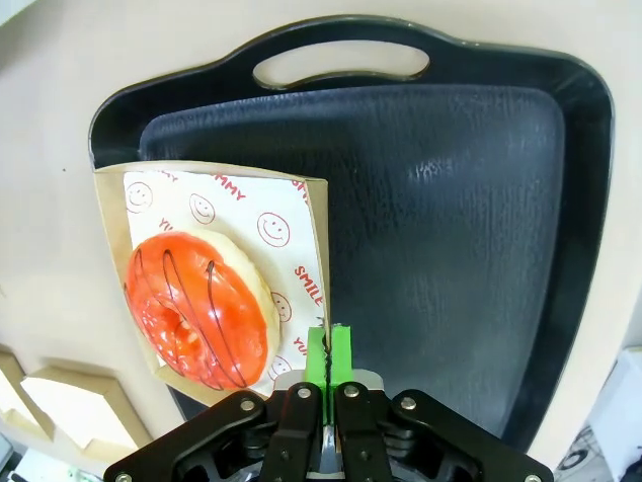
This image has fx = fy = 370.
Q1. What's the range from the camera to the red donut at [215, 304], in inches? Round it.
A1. 6 in

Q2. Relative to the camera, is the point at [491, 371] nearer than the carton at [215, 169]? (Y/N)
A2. N

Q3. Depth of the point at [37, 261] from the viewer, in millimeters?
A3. 251 mm

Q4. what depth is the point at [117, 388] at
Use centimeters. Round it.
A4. 29 cm

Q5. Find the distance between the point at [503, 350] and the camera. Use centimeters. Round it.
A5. 23 cm

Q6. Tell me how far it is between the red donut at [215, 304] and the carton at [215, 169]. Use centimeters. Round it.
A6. 6 cm

